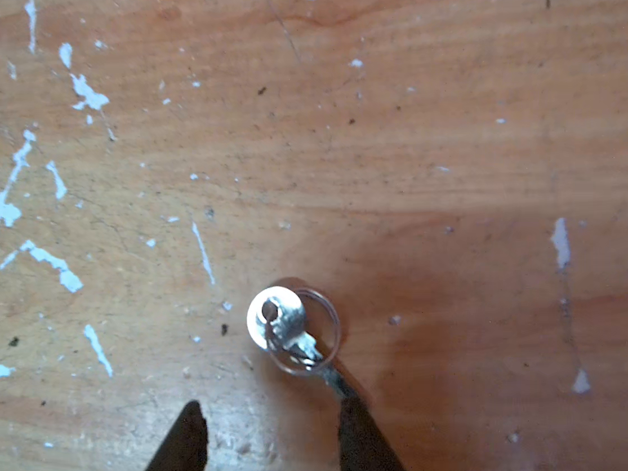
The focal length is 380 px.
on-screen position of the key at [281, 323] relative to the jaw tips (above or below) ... Above.
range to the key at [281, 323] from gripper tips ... 2.8 cm.
